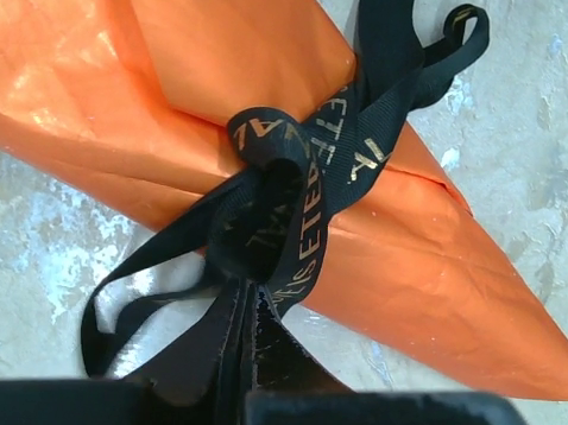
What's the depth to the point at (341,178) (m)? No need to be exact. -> 0.15
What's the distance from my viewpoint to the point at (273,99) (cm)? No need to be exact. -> 14
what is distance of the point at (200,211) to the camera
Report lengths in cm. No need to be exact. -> 14
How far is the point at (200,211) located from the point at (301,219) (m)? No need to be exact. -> 0.03
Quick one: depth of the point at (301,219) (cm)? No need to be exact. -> 13
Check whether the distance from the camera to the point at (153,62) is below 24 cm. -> yep
